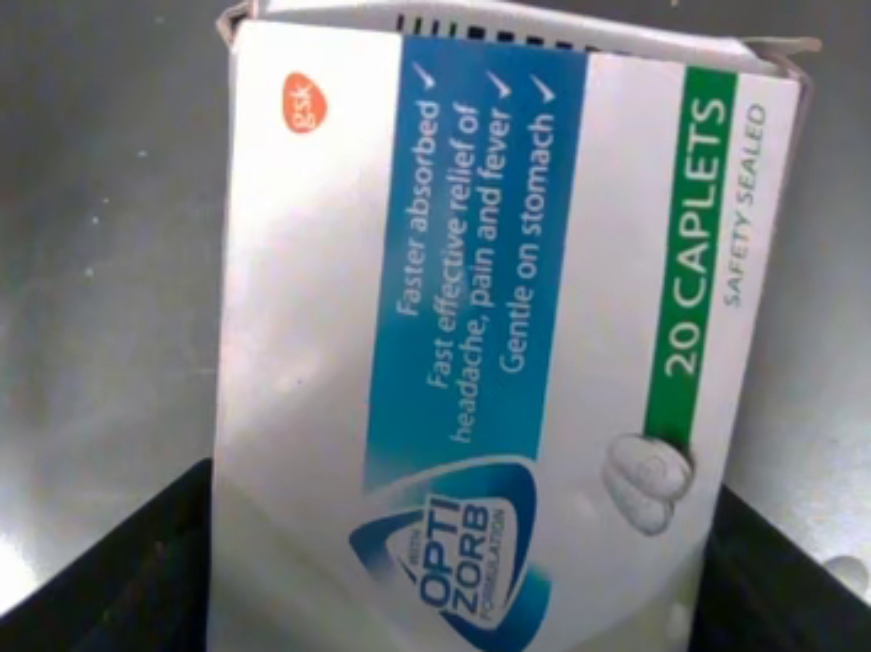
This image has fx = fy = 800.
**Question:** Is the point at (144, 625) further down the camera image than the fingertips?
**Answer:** Yes.

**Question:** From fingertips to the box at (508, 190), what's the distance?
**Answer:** 0.044 meters.

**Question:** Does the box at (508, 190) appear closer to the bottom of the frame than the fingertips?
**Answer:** No.

